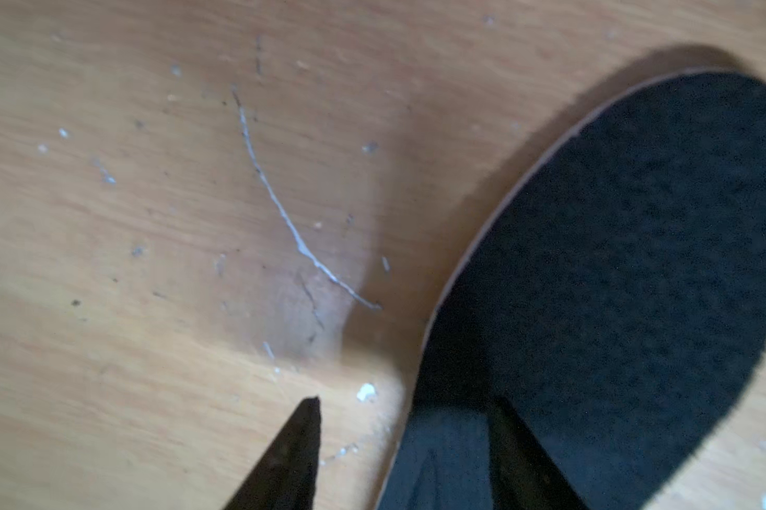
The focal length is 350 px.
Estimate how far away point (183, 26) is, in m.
0.090
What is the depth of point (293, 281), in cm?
10.4
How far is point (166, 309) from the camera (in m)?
0.111
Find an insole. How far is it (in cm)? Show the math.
Location: (608, 312)
Edges: (465, 266), (754, 368)
Span in pixels = sqrt((754 - 465)^2 + (368 - 266)^2) = 306 px
True span ≈ 8.2 cm
Distance = focal length * true span / span in pixels = 350 * 8.2 / 306 = 9.4 cm
